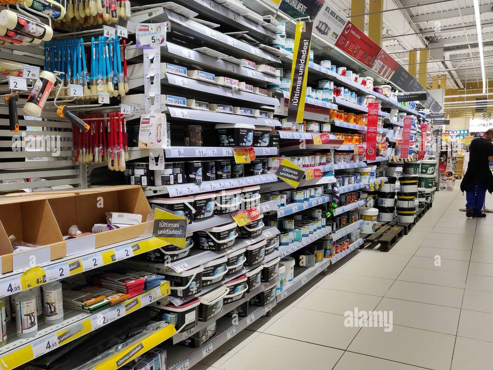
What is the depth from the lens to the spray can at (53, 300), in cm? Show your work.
Edge pixels: (52, 281), (54, 324)
Actual span across the view ≈ 18.4 cm
Span in the image = √((54 - 52)² + (324 - 281)²) = 43 px
Focal length ≈ 420 px
Depth = focal length · actual span / span in the image = 420 · 18.4 / 43 = 179.7 cm
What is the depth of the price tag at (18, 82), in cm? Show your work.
Edge pixels: (8, 83), (26, 83)
Actual span across the view ≈ 7.8 cm
Span in the image = 26 - 8 = 18 px
Depth = focal length · actual span / span in the image = 420 · 7.8 / 18 = 182.0 cm
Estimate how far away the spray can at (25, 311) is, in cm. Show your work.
Edge pixels: (25, 290), (27, 338)
Actual span across the view ≈ 18.9 cm
Span in the image = √((27 - 25)² + (338 - 290)²) = 48 px
Depth = focal length · actual span / span in the image = 420 · 18.9 / 48 = 165.4 cm
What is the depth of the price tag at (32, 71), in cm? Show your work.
Edge pixels: (22, 70), (39, 74)
Actual span across the view ≈ 7.7 cm
Span in the image = √((39 - 22)² + (74 - 70)²) = 17 px
Depth = focal length · actual span / span in the image = 420 · 7.7 / 17 = 190.2 cm
